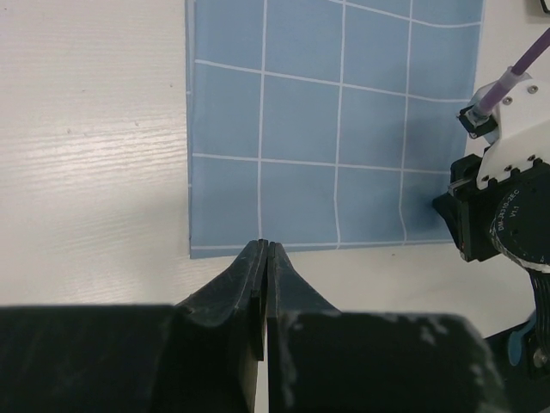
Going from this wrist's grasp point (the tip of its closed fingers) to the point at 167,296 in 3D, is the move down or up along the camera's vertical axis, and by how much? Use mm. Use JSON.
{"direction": "down", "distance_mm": 63}

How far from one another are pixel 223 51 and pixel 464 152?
0.301m

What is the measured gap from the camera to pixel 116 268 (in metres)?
0.290

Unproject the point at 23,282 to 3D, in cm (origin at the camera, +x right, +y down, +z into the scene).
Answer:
(-20.7, 5.9, 26.9)

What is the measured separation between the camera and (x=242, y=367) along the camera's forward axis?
0.226 ft

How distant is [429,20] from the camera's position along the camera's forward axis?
0.371 metres

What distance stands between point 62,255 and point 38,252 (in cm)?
1.7

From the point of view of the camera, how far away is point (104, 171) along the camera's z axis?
0.281m

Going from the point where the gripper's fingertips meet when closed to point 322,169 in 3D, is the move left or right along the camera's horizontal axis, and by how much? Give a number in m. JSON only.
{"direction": "right", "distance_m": 0.049}

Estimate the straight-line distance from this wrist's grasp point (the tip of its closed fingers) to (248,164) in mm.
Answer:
182

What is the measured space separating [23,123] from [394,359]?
32.2 cm

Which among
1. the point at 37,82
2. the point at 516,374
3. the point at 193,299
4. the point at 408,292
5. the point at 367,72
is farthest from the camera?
the point at 516,374

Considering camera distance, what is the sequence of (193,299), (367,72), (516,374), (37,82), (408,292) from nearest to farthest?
(193,299)
(37,82)
(367,72)
(408,292)
(516,374)

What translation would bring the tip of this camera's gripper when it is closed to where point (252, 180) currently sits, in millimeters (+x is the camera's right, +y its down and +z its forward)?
(-21, -44, 172)

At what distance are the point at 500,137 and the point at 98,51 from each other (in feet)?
1.037

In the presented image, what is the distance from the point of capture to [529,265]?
9.68 inches

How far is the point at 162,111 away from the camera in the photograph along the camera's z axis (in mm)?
292

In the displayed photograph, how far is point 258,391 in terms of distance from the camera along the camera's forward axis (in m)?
0.102

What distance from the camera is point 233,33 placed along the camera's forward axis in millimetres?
306

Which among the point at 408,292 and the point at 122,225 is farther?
the point at 408,292

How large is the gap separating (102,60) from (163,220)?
14.1cm

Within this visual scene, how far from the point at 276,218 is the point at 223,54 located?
0.522 feet

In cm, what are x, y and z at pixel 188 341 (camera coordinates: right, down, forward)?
(-1.1, 1.6, 4.1)

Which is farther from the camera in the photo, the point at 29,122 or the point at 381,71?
the point at 381,71

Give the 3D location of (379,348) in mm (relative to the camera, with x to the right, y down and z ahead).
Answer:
(9, 13, 31)

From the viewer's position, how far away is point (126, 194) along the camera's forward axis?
11.36 inches

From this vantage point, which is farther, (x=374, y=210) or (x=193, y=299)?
(x=374, y=210)
